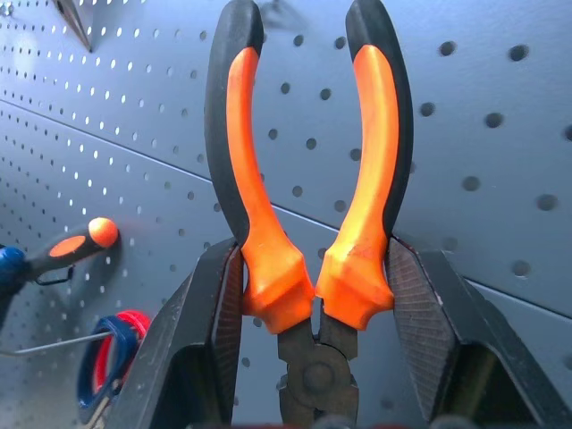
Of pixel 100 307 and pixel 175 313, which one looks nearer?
pixel 175 313

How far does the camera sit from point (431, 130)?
0.144m

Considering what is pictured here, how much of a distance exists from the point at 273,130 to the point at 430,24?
0.280 ft

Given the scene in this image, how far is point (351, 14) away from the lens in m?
0.088

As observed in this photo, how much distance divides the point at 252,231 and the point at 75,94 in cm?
30.1

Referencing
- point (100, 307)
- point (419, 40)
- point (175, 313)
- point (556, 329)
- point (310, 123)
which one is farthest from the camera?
point (100, 307)

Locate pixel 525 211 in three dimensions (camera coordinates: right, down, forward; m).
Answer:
(0.089, -0.001, 0.128)

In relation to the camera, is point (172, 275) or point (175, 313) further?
point (172, 275)

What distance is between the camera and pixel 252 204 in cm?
8.4

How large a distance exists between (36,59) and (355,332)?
42.3 centimetres

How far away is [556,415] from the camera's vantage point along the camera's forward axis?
0.052 m

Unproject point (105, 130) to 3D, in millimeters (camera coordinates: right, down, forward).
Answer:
(-140, -67, 276)

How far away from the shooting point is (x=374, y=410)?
15.1cm

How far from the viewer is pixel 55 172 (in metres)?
0.319

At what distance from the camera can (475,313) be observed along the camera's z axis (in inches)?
2.53

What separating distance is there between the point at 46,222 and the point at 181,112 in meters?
0.195

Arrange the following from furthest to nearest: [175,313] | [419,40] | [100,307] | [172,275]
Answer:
[100,307] → [172,275] → [419,40] → [175,313]

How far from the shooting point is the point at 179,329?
0.064m

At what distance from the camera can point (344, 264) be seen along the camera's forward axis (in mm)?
85

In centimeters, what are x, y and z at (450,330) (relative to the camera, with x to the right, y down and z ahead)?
(3.0, 2.1, 6.3)

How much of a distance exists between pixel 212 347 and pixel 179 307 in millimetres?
12

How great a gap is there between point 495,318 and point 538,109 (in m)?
0.099
